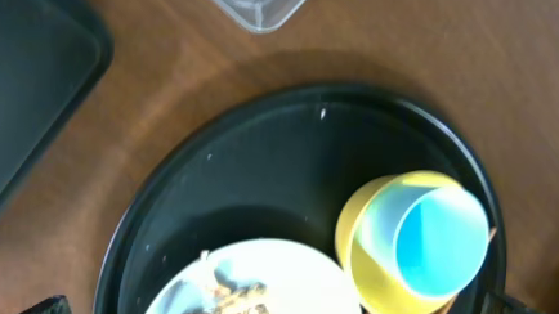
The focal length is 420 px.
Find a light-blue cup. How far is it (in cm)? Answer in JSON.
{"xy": [424, 224], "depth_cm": 33.5}
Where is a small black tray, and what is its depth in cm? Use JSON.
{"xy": [260, 179], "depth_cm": 32.5}
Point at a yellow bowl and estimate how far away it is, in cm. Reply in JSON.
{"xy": [389, 301], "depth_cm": 32.6}
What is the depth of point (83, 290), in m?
0.30
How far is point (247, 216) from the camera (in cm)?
32.6
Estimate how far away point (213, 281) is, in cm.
31.8
